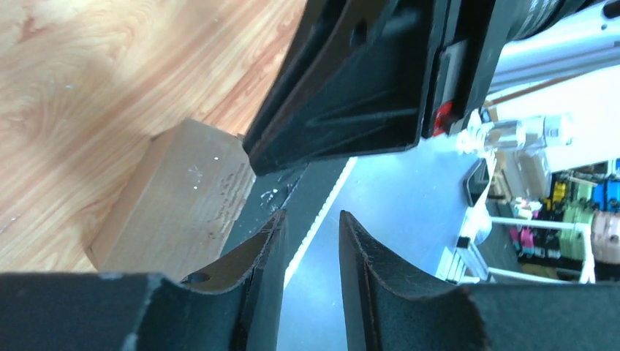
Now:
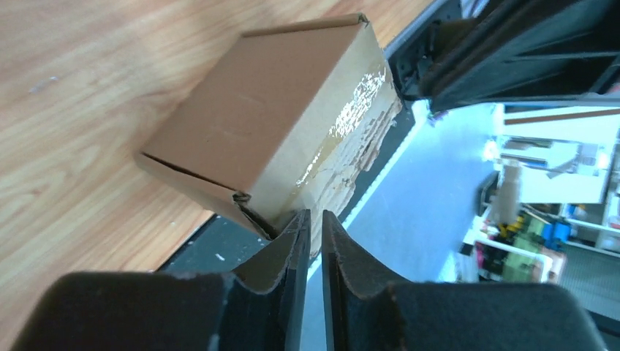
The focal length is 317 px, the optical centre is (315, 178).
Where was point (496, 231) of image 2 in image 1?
[540, 205]
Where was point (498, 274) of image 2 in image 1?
[556, 250]
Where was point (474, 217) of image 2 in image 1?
[467, 208]
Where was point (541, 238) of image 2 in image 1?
[593, 202]
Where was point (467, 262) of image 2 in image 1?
[467, 255]
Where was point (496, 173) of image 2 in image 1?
[481, 161]
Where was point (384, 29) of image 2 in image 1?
hidden
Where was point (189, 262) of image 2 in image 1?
hidden
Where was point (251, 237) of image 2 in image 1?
hidden
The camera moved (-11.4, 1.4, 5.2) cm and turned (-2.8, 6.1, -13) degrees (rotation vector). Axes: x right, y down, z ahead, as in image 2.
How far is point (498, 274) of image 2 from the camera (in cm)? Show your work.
In image 1: (556, 250)
Lens distortion: small
Corrected for the turn = (556, 250) rotated by (2.8, -6.1, 13) degrees = (486, 274)
Disparity in x = 486 - 498 = -12 px
Pixels from centre = 486 - 315 = 171 px
Depth = (focal length * move right - pixels from centre * move ahead) / disparity = (317 * (-11.4) - 171 * 5.2) / (-12) = (-3613.8 - 889.2) / (-12) = -4503 / (-12) = 375.2 cm
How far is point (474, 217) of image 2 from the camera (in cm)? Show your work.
In image 1: (467, 208)
Lens distortion: small
Corrected for the turn = (467, 208) rotated by (2.8, -6.1, 13) degrees = (419, 220)
Disparity in x = 419 - 474 = -55 px
Pixels from centre = 419 - 315 = 104 px
Depth = (focal length * move right - pixels from centre * move ahead) / disparity = (317 * (-11.4) - 104 * 5.2) / (-55) = (-3613.8 - 540.8) / (-55) = -4154.6 / (-55) = 75.5 cm
